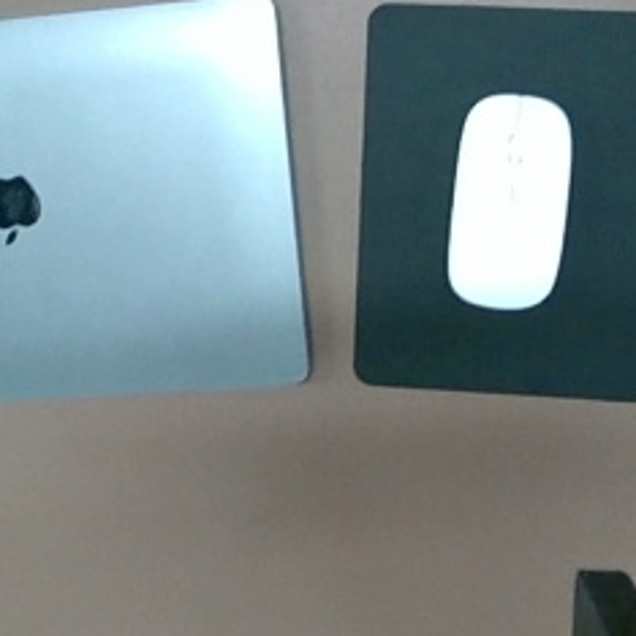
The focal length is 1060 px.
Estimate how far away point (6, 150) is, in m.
0.569
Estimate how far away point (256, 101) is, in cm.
55.4
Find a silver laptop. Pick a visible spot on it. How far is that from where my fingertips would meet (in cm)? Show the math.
Where the fingertips would meet: pixel (265, 594), depth: about 16.4 cm
Silver laptop: pixel (36, 205), depth: about 57.2 cm
Forward = object depth - fingertip depth = 57.2 - 16.4 = 40.8 cm
Right of the fingertips: about -15.0 cm
Down from the fingertips: about -5.8 cm
Total distance = sqrt(forward^2 + right^2 + down^2) = sqrt(40.8^2 + (-15.0)^2 + (-5.8)^2) = 43.9 cm
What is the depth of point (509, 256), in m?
0.559
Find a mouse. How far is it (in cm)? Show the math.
Position in the image: (515, 150)
Opposite edges: (499, 307), (521, 96)
Apparent span = sqrt((521 - 499)^2 + (307 - 96)^2) = 212 px
Real span: about 11.2 cm
Depth = focal length * real span / apparent span = 1060 * 11.2 / 212 = 56.0 cm
